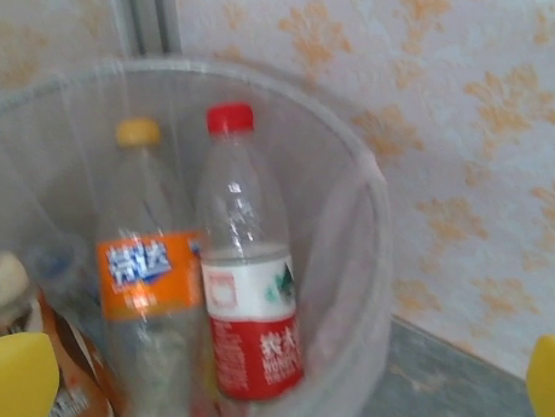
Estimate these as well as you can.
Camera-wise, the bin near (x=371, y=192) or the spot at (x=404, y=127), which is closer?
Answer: Looks like the bin near (x=371, y=192).
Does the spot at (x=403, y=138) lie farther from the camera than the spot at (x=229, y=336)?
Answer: yes
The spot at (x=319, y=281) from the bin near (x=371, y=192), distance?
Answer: Around 7.3 centimeters.
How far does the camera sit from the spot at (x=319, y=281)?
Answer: About 29.7 centimeters.
